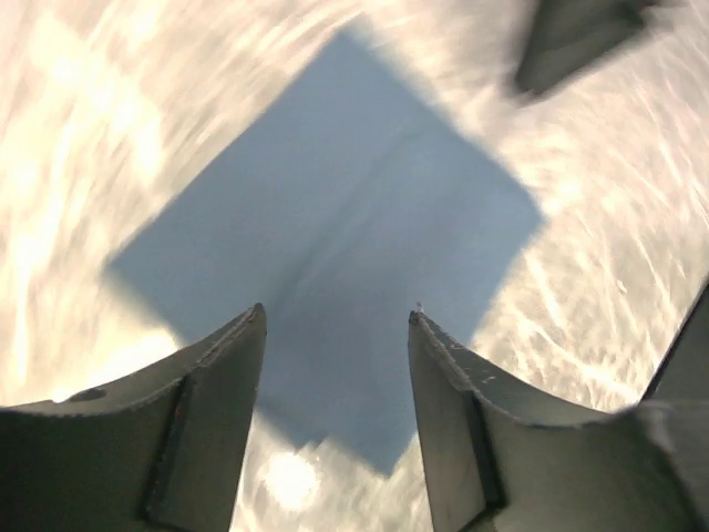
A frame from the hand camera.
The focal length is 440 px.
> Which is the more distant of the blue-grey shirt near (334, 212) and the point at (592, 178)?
point at (592, 178)
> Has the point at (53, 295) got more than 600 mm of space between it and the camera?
No
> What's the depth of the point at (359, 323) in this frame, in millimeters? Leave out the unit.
292
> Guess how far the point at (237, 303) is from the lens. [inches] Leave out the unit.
10.8
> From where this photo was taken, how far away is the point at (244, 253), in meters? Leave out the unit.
0.280
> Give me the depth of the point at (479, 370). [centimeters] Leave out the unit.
9.3
